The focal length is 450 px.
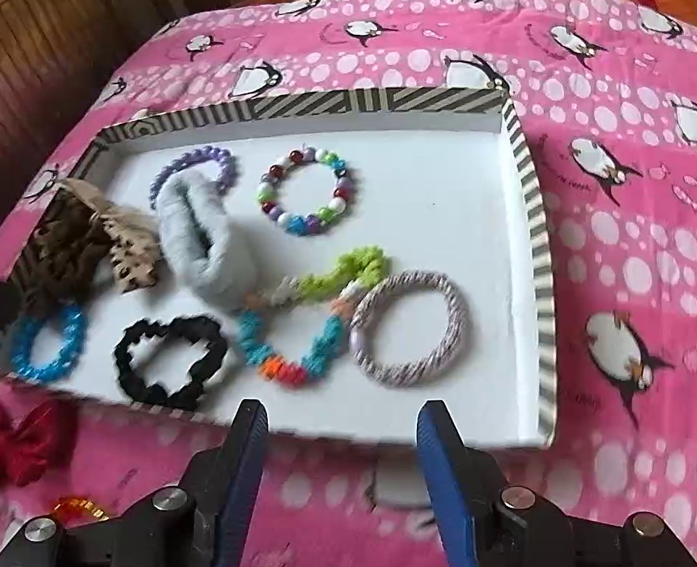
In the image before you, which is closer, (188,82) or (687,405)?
(687,405)

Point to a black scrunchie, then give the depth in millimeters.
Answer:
(169,359), 228 millimeters

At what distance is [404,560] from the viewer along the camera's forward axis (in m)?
0.159

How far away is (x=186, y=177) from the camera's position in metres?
0.242

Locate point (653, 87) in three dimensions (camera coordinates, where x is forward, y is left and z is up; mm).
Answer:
(280, -254, 164)

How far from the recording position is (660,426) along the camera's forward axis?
0.554 ft

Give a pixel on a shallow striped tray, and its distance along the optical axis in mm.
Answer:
(538, 250), 201 mm

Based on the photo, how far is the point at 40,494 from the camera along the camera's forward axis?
19.2 centimetres

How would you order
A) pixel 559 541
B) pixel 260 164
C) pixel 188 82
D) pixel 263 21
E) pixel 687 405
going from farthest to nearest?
pixel 263 21
pixel 188 82
pixel 260 164
pixel 687 405
pixel 559 541

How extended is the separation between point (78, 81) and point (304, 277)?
0.555 m

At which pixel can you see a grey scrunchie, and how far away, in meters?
[201, 243], 0.222 meters

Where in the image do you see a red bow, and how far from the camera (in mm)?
(6, 442), 194 mm

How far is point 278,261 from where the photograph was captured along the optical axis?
0.256m

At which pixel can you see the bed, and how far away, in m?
(657,236), 0.226 m

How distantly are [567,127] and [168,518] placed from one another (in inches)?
13.02

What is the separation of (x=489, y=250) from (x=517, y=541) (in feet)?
0.618

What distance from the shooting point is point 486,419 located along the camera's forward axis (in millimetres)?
187

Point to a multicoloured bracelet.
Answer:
[310,200]

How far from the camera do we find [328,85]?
349mm

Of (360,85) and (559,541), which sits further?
(360,85)

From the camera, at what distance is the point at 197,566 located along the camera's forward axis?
0.203 ft

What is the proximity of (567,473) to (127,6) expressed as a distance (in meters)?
0.798

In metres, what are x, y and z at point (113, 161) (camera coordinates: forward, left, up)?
(0.345, 0.205, 0.109)
